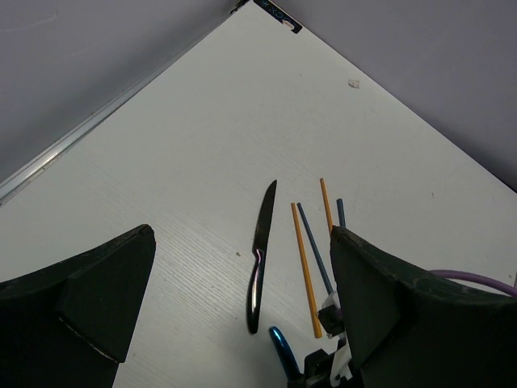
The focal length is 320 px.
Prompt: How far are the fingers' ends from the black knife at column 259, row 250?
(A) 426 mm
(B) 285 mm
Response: (B) 285 mm

